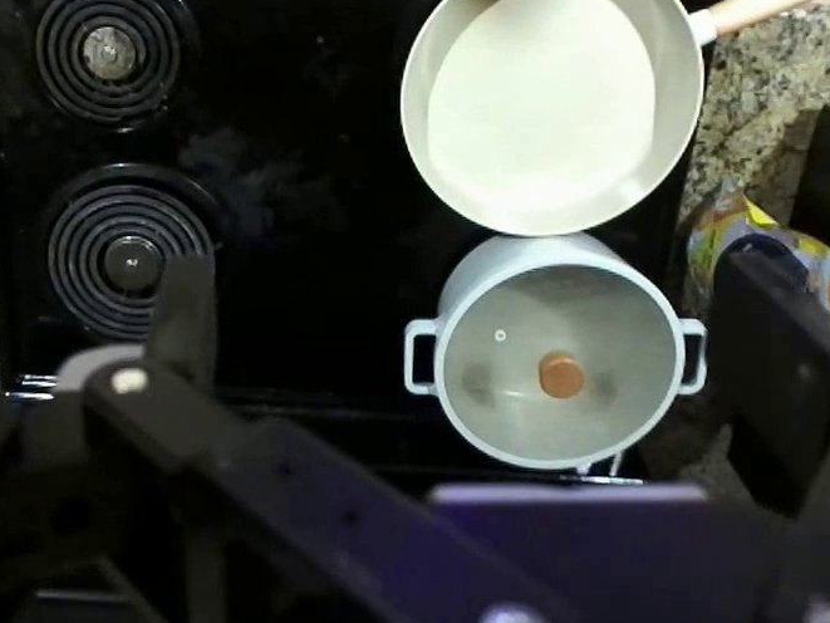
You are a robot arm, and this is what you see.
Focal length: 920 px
Q1. Can you tell whether the pale two-handled pot at x=559, y=330 is broader than 20 cm? Return a boolean.
A1. True

Q2. Depth of the black stove from the viewer (cm)?
A2. The camera depth at the black stove is 92.0 cm.

Q3. So how far is the black stove at x=202, y=4 from the pale two-handled pot at x=559, y=330 (cm)?
A3. The Euclidean distance from the black stove at x=202, y=4 to the pale two-handled pot at x=559, y=330 measures 49.5 cm.

